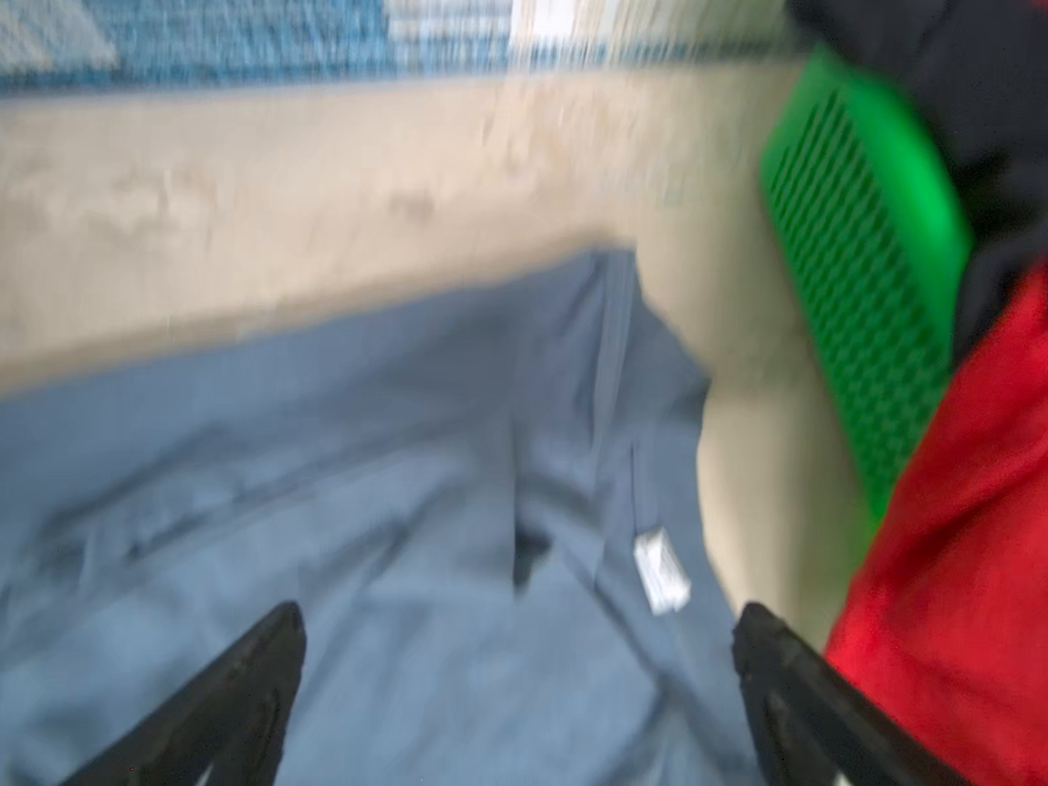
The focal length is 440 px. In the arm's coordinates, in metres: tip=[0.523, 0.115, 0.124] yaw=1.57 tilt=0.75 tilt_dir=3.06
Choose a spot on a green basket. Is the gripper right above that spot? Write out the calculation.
Green basket: pixel (871, 224)
Going straight down, the gripper lands at: (497, 585)
Gap right in the picture ~ 0.135 m
Gap up in the picture ~ 0.123 m
Picture right, in the arm's axes = (cos(yaw), sin(yaw)) = (cos(1.57), sin(1.57)) = (0.001, 1.000)
Picture up, in the arm's axes = (-sin(yaw), cos(yaw)) = (-1.000, 0.001)
Move = gap right * picture right + gap up * picture up = 0.135 * (0.001, 1.000) + 0.123 * (-1.000, 0.001) = (-0.123, 0.135) m
New position = tip + move = (0.523, 0.115) + (-0.123, 0.135) = (0.400, 0.250) m
Distance to move = sqrt((-0.123)**2 + 0.135**2) = 0.183 m
Lined up (within 0.02 m)? 0.183 >= 0.02, so no
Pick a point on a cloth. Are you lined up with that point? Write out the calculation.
Cloth: pixel (421, 465)
Going straight down, the gripper lands at: (497, 585)
Gap right in the picture ~ -0.034 m
Gap up in the picture ~ 0.047 m
Picture right, in the arm's axes = (cos(yaw), sin(yaw)) = (cos(1.57), sin(1.57)) = (0.001, 1.000)
Picture up, in the arm's axes = (-sin(yaw), cos(yaw)) = (-1.000, 0.001)
Move = gap right * picture right + gap up * picture up = -0.034 * (0.001, 1.000) + 0.047 * (-1.000, 0.001) = (-0.047, -0.034) m
New position = tip + move = (0.523, 0.115) + (-0.047, -0.034) = (0.476, 0.081) m
Distance to move = sqrt((-0.047)**2 + (-0.034)**2) = 0.058 m
Lined up (within 0.02 m)? 0.058 >= 0.02, so no
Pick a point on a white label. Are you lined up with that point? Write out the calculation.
White label: pixel (666, 585)
Going straight down, the gripper lands at: (497, 585)
Gap right in the picture ~ 0.076 m
Gap up in the picture ~ -0.002 m
Picture right, in the arm's axes = (cos(yaw), sin(yaw)) = (cos(1.57), sin(1.57)) = (0.001, 1.000)
Picture up, in the arm's axes = (-sin(yaw), cos(yaw)) = (-1.000, 0.001)
Move = gap right * picture right + gap up * picture up = 0.076 * (0.001, 1.000) + (-0.002) * (-1.000, 0.001) = (0.002, 0.076) m
New position = tip + move = (0.523, 0.115) + (0.002, 0.076) = (0.525, 0.191) m
Distance to move = sqrt(0.002**2 + 0.076**2) = 0.076 m
Lined up (within 0.02 m)? 0.076 >= 0.02, so no
